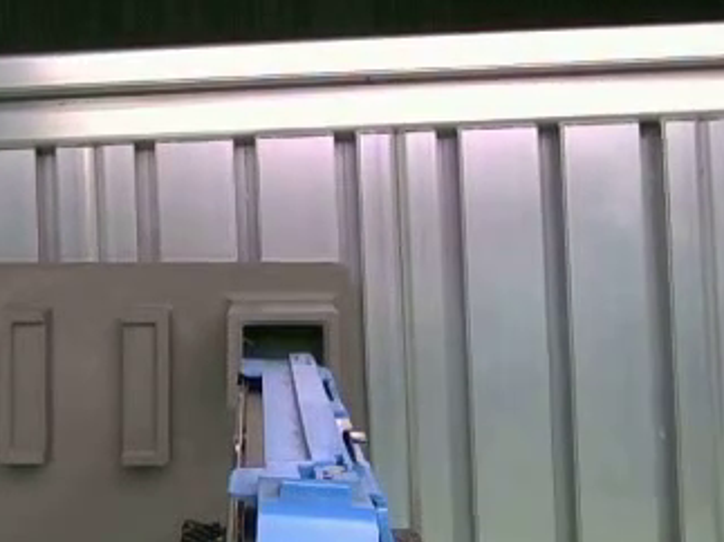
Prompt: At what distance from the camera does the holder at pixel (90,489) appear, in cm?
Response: about 34.2 cm

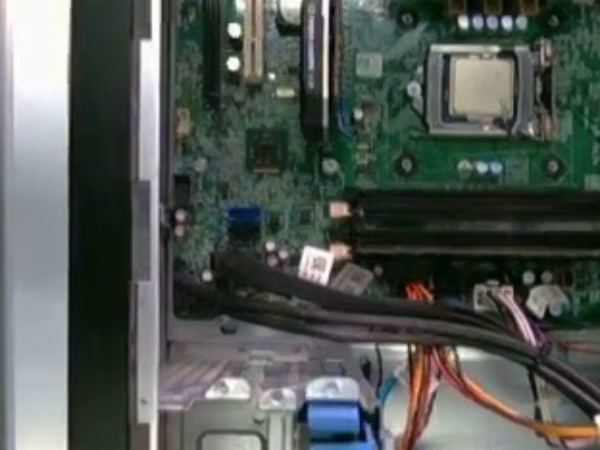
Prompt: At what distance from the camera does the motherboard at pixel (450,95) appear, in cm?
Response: about 38.8 cm

